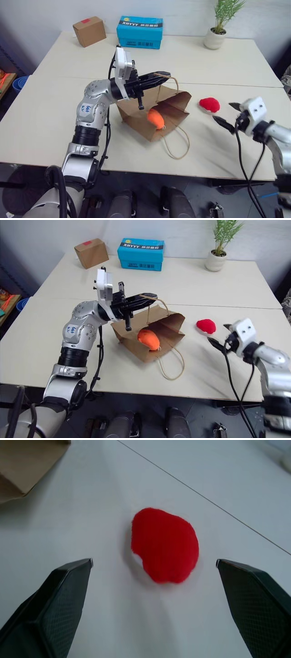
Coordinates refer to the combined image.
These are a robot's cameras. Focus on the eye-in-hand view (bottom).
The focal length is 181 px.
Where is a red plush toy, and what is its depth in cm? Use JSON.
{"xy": [166, 545], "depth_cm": 15.4}
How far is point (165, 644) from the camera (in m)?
0.143
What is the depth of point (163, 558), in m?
0.152
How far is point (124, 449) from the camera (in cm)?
27.9
